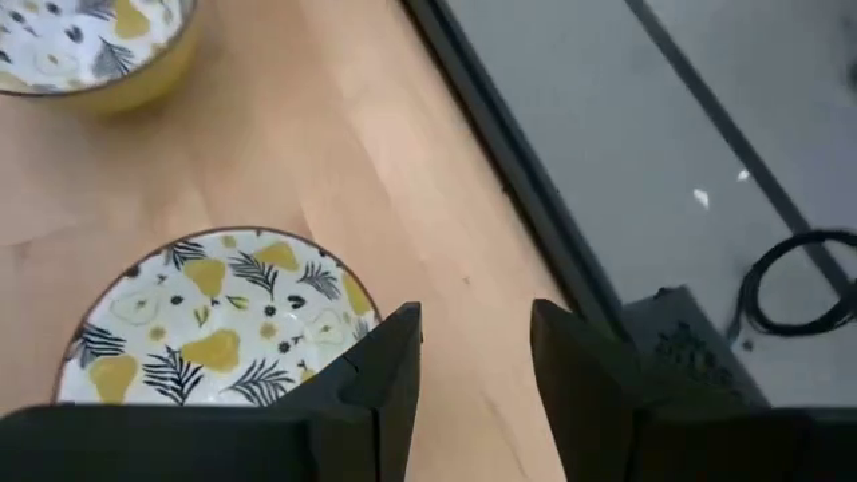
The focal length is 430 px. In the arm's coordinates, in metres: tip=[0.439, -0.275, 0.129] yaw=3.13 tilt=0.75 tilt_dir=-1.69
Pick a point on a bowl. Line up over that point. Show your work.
Bowl: at (239, 308)
Going straight down, the gripper lands at: (430, 364)
Error right in the image ≈ -0.087 m
Error up in the image ≈ 0.020 m
Image right, in the arm's axes = (cos(yaw), sin(yaw)) = (cos(3.13), sin(3.13)) = (-1.000, 0.012)
Image up, in the arm's axes = (-sin(yaw), cos(yaw)) = (-0.012, -1.000)
Move = error right × image right + error up × image up = -0.087 × (-1.000, 0.012) + 0.020 × (-0.012, -1.000) = (0.087, -0.021) m
Goal = tip + move = (0.439, -0.275) + (0.087, -0.021) = (0.526, -0.296) m
Length of the move = √(0.087² + (-0.021)²) = 0.089 m
Already lined up (within 0.02 m)? 0.089 ≥ 0.02, so no
